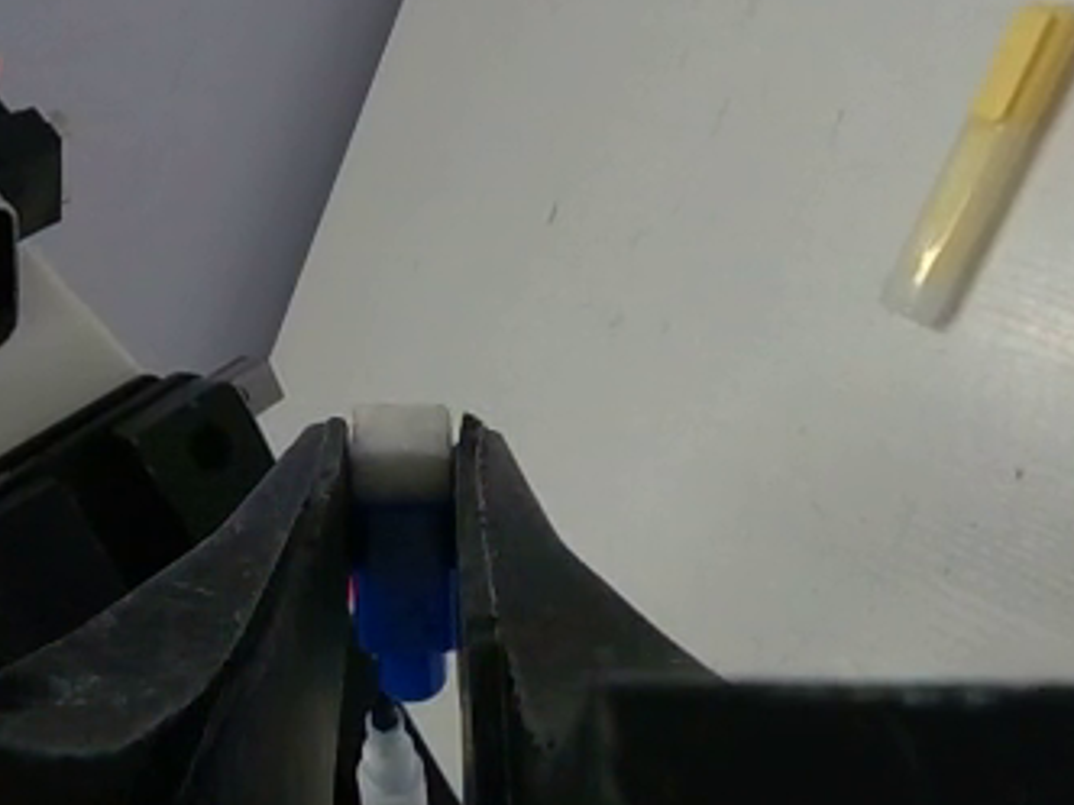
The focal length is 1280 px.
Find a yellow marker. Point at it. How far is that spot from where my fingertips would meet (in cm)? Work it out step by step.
Where the fingertips would meet: pixel (404, 455), depth ≈ 14.9 cm
Yellow marker: pixel (1046, 37), depth ≈ 43.0 cm
Ahead = object depth - fingertip depth = 43.0 - 14.9 = 28.1 cm
Right of the fingertips ≈ 20.8 cm
Down from the fingertips ≈ -10.7 cm
Straight-line distance = √(ahead² + right² + down²) = √(28.1² + 20.8² + (-10.7)²) = 36.6 cm
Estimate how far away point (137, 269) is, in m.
0.809
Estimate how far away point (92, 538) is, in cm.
20.2
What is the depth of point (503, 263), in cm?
65.7
